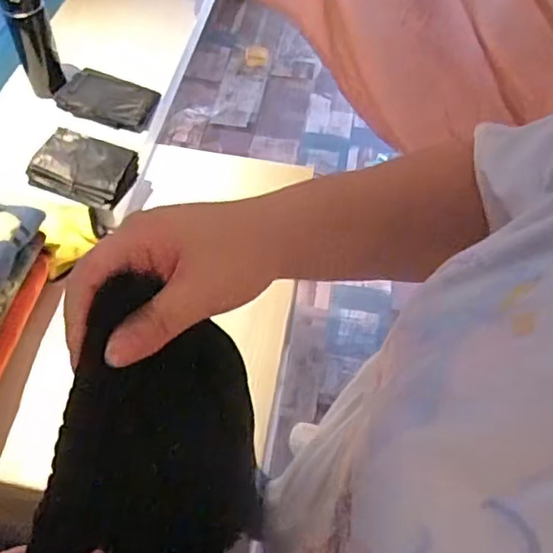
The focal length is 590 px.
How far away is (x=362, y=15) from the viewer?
36.86 inches

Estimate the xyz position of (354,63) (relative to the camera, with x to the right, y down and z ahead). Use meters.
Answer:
(0.137, -0.383, 1.011)

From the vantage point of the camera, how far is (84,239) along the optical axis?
0.90 meters

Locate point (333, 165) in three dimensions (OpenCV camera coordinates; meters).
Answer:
(0.198, -0.410, 2.078)

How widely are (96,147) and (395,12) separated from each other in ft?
1.77

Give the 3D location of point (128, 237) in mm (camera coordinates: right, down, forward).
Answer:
(-74, -22, 293)

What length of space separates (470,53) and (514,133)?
27.57 inches

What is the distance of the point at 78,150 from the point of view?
0.93 metres

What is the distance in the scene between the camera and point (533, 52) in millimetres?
790

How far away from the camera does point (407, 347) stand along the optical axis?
0.29m

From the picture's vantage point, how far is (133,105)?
3.289 ft

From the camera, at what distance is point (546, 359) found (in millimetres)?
235

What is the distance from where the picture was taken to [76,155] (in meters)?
0.93

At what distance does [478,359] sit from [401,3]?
83.0 cm

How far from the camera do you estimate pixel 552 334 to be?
239 mm
